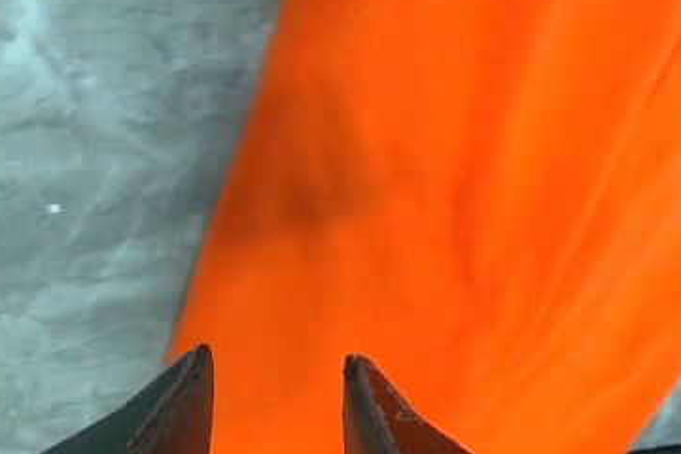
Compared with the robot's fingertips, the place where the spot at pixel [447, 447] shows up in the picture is lower.
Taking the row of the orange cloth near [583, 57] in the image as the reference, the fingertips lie below it.
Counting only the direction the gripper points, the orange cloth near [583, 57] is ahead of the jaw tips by 9 centimeters.
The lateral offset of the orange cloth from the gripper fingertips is 8 centimeters right.
